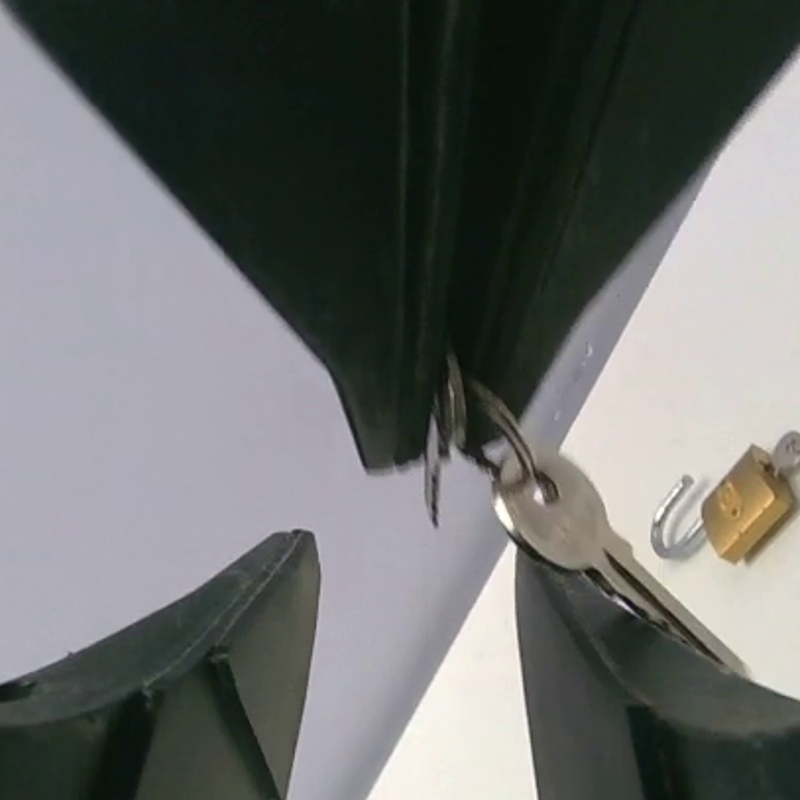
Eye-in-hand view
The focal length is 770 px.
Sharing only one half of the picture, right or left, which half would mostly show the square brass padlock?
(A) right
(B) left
A

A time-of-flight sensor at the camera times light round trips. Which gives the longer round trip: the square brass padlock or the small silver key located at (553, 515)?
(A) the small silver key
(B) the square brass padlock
B

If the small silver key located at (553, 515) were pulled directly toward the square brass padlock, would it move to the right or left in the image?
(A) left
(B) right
B

